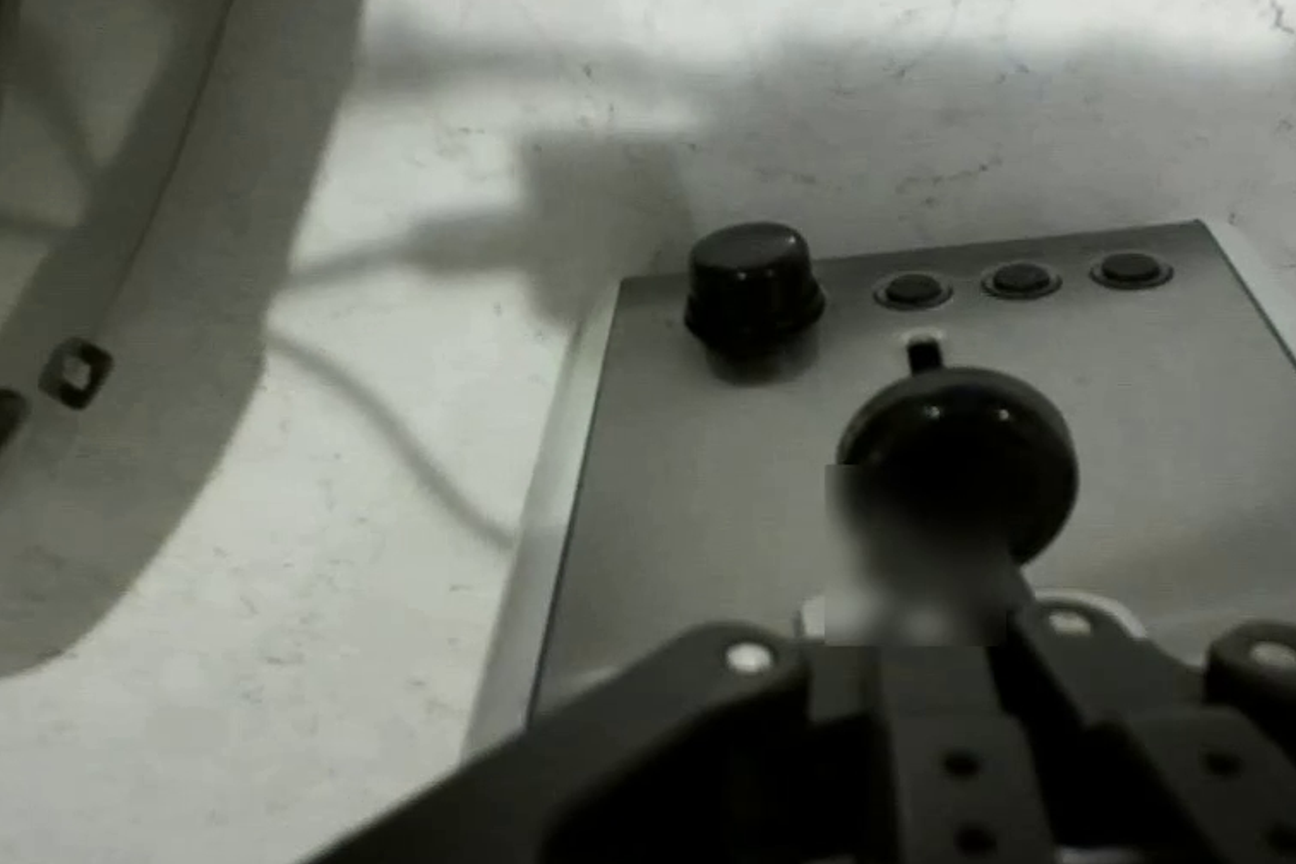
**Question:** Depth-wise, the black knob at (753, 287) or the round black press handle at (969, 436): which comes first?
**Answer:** The round black press handle.

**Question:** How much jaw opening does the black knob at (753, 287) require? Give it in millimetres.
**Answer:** 27 millimetres.

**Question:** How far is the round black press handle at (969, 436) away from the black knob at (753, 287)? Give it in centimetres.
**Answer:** 9.2 centimetres.

